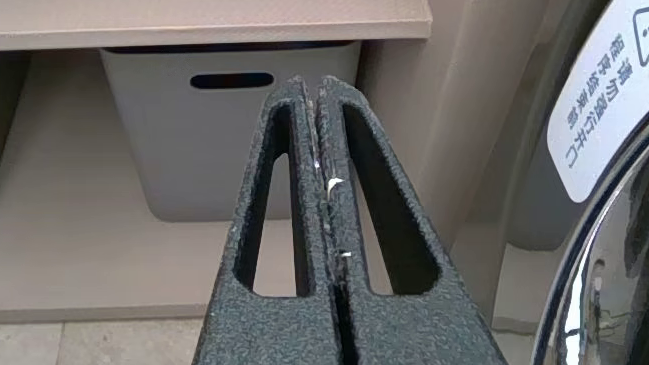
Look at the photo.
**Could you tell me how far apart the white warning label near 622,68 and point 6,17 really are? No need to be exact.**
approx 40 centimeters

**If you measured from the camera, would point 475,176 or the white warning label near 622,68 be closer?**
That's the white warning label near 622,68.

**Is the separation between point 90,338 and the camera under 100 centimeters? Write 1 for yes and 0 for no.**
1

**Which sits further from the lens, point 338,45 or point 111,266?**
It's point 111,266.

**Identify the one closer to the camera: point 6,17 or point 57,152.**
That would be point 6,17.

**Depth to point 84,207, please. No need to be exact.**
It's roughly 82 centimeters from the lens.

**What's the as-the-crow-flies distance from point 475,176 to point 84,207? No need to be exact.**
It comes to 52 centimeters.

